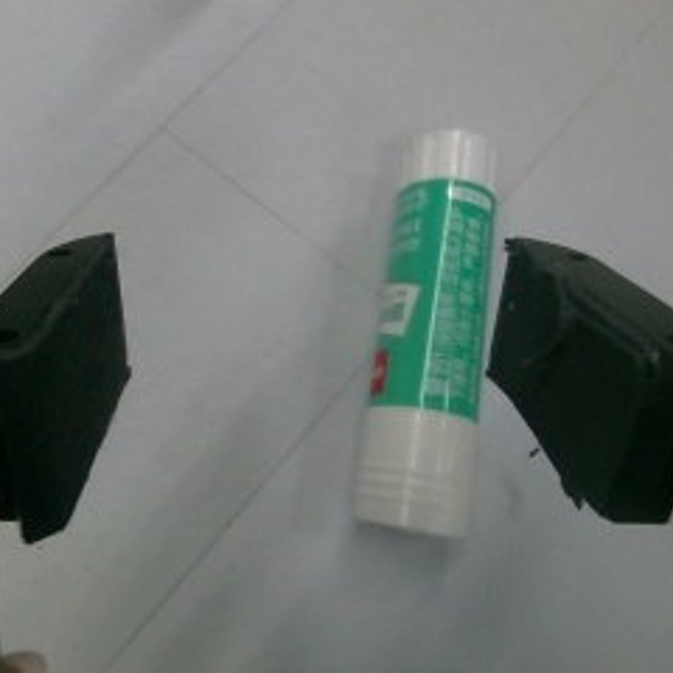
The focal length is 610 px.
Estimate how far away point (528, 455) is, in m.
0.15
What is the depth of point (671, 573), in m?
0.14
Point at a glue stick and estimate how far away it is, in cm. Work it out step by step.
Location: (427, 337)
Opposite edges: (408, 530), (459, 129)
Apparent size = sqrt((459 - 408)**2 + (530 - 129)**2) = 404 px
Actual size ~ 9.5 cm
Distance = focal length * actual size / apparent size = 610 * 9.5 / 404 = 14.3 cm
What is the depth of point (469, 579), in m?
0.14
